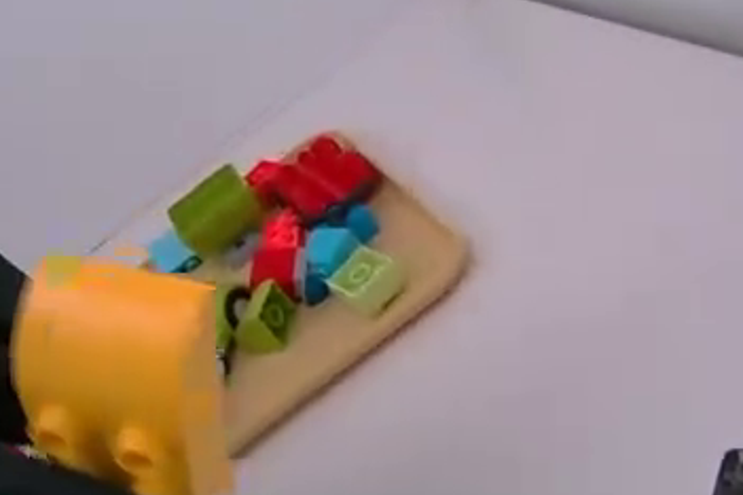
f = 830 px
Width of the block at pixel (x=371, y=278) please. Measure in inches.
roughly 1.4 in
